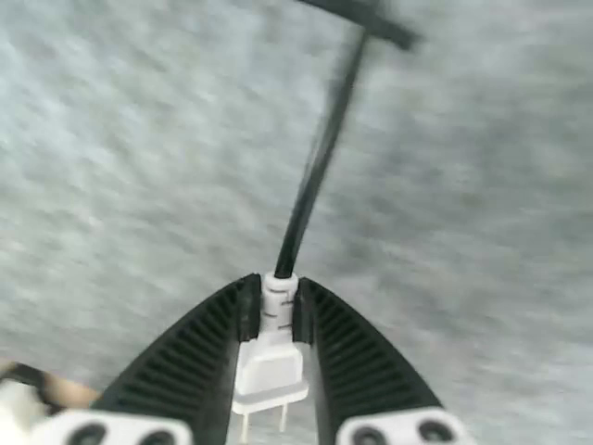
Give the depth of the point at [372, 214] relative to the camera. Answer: 14.6 cm
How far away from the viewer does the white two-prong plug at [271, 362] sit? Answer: 13.0 cm
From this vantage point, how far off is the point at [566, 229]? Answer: 14.3 cm
